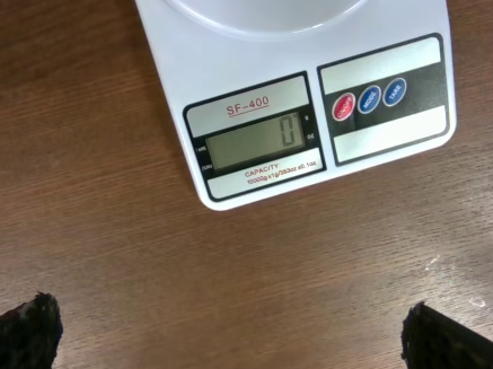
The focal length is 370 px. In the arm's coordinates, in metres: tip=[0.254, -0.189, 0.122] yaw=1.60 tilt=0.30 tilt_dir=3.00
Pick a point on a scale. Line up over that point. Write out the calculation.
Scale: at (307, 71)
Where the gripper would land: (226, 213)
Gap right in the picture ~ 0.041 m
Gap up in the picture ~ 0.081 m
Picture right, in the arm's axes = (cos(yaw), sin(yaw)) = (cos(1.60), sin(1.60)) = (-0.029, 1.000)
Picture up, in the arm's axes = (-sin(yaw), cos(yaw)) = (-1.000, -0.029)
Move = gap right * picture right + gap up * picture up = 0.041 * (-0.029, 1.000) + 0.081 * (-1.000, -0.029) = (-0.082, 0.039) m
Goal = tip + move = (0.254, -0.189) + (-0.082, 0.039) = (0.172, -0.150) m
Distance to move = sqrt((-0.082)**2 + 0.039**2) = 0.091 m
Lined up before the move (within 0.02 m)? 0.091 >= 0.02, so no
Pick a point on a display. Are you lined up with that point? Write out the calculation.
Display: at (272, 135)
Where the gripper would land: (226, 213)
Gap right in the picture ~ 0.024 m
Gap up in the picture ~ 0.047 m
Picture right, in the arm's axes = (cos(yaw), sin(yaw)) = (cos(1.60), sin(1.60)) = (-0.029, 1.000)
Picture up, in the arm's axes = (-sin(yaw), cos(yaw)) = (-1.000, -0.029)
Move = gap right * picture right + gap up * picture up = 0.024 * (-0.029, 1.000) + 0.047 * (-1.000, -0.029) = (-0.048, 0.023) m
Goal = tip + move = (0.254, -0.189) + (-0.048, 0.023) = (0.206, -0.166) m
Distance to move = sqrt((-0.048)**2 + 0.023**2) = 0.053 m
Lined up (within 0.02 m)? 0.053 >= 0.02, so no
